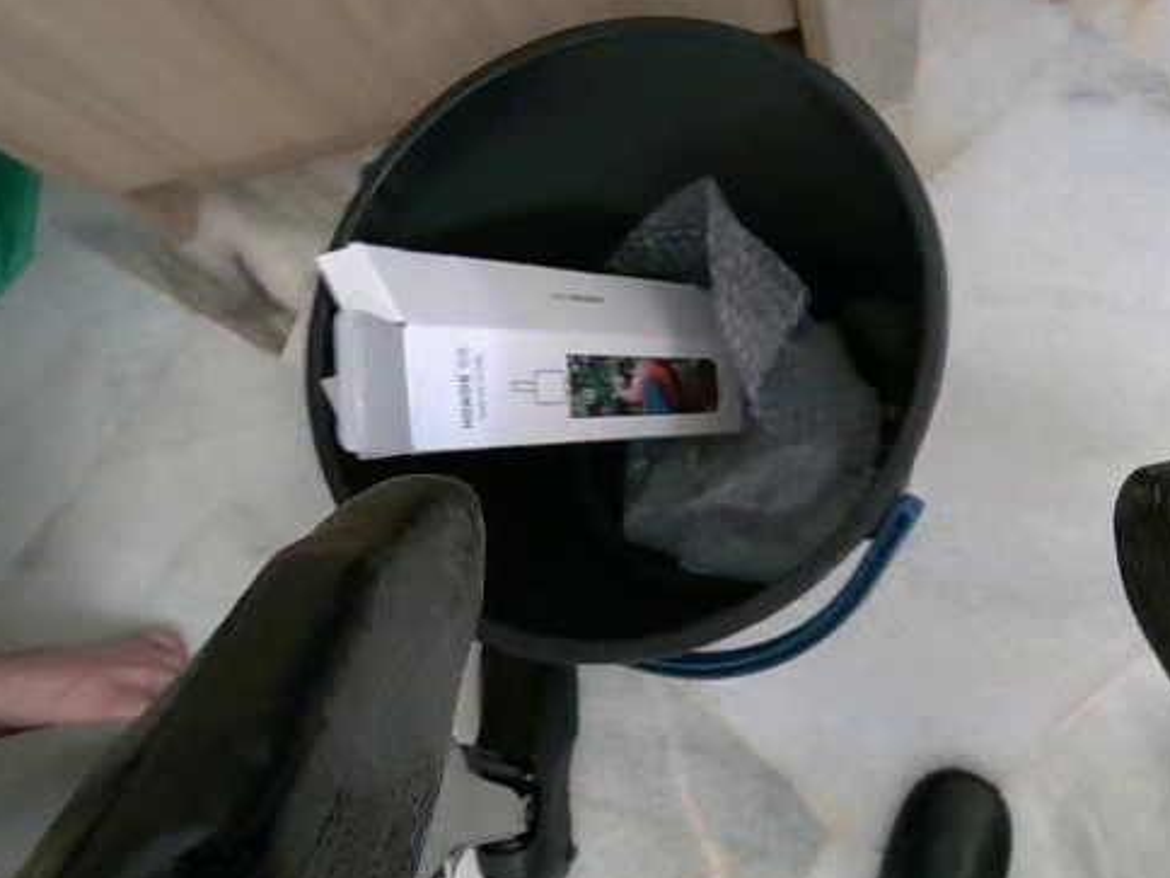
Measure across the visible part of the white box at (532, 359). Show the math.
True span ≈ 9.6 cm
Opposite edges: (526, 267), (538, 443)
Span in pixels = √((538 - 526)² + (443 - 267)²) = 176 px
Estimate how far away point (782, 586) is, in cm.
39.3
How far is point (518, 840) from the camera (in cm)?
60.9
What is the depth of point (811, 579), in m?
0.389
